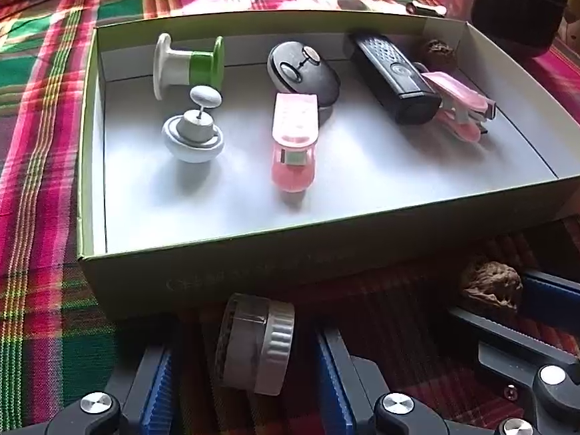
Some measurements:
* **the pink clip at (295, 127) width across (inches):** 0.6
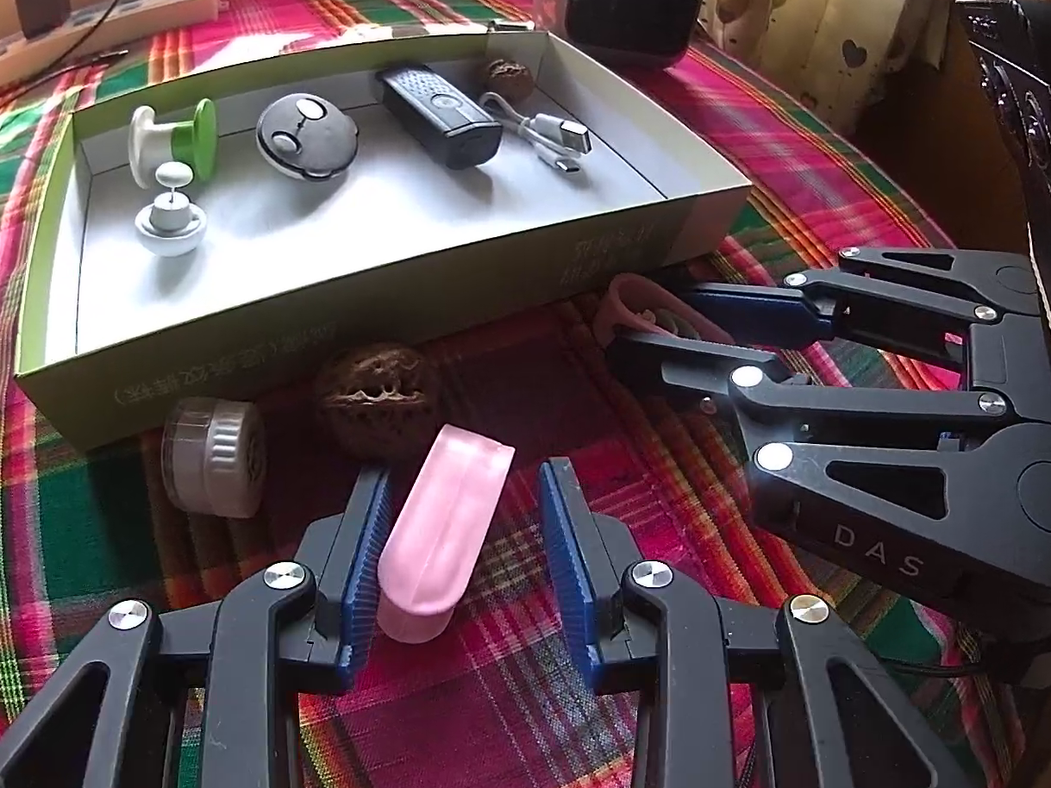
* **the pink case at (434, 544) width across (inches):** 0.7
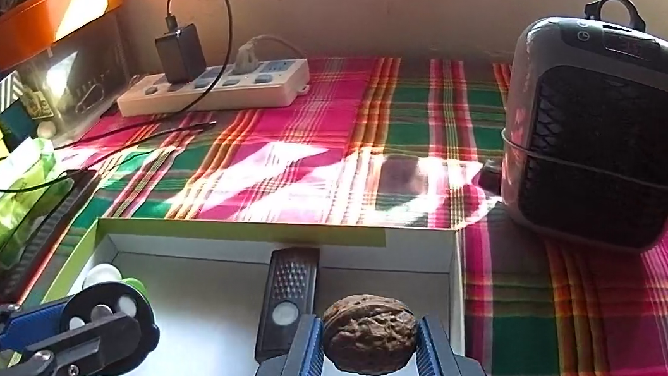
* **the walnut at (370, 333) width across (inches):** 1.1
